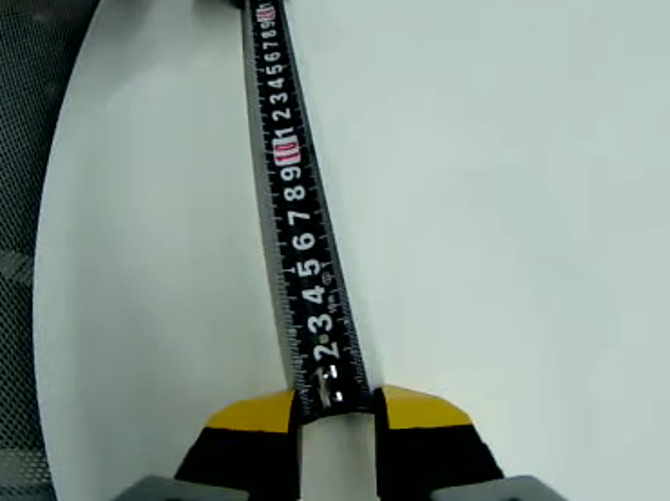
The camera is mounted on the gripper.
(1) How far is it from the point at (618, 169) over to the blade at (294, 199)? Don't use digits.
Solution: Seventeen centimetres.
(2) What's the camera's distance to the blade at (294, 199)? Don't use digits.
Solution: Fourteen centimetres.
(3) What depth would a depth sensor at the camera report for the point at (382, 189)? Don't use digits.
Solution: Sixteen centimetres.
(4) distance the point at (384, 368) and the point at (122, 187)
Don't use digits.
Solution: Fifteen centimetres.
